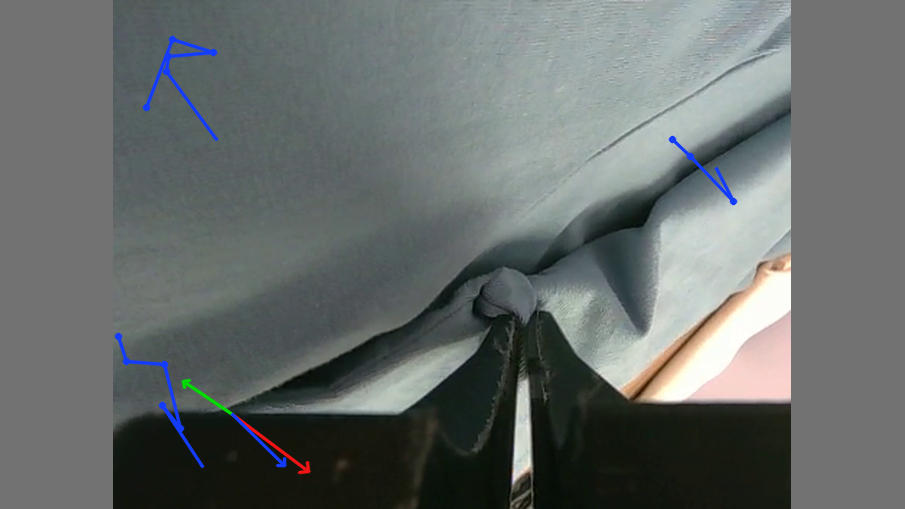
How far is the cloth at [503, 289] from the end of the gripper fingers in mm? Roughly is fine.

12

